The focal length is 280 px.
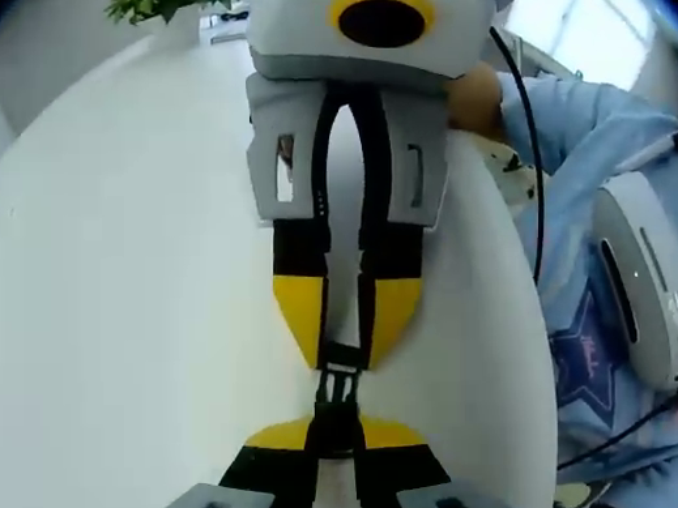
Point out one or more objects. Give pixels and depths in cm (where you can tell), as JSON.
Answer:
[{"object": "white table", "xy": [93, 329], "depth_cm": 12.3}, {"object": "blue sleeve", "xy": [609, 123]}, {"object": "black plastic buckle", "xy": [340, 388], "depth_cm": 12.4}]

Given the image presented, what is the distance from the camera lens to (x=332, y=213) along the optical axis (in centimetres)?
18.6

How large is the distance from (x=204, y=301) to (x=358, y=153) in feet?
0.549

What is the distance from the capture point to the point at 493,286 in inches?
6.64

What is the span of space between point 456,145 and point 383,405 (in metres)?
0.254

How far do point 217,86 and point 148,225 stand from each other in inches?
9.64

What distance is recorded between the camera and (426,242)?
0.595 ft

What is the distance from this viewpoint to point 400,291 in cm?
11.3

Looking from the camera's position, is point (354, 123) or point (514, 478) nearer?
point (514, 478)

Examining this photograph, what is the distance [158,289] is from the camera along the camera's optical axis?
144mm

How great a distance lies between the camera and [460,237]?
18.8cm

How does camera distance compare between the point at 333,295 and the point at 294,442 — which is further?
the point at 333,295

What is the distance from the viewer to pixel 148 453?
0.092 metres

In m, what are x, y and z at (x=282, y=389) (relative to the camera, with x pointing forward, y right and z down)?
(0.123, -0.028, 0.066)

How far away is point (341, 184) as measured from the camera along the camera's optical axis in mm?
202

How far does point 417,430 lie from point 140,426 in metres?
0.151

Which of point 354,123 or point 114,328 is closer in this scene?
point 114,328

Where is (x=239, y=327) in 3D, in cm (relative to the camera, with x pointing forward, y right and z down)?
(13.8, -5.3, 3.8)
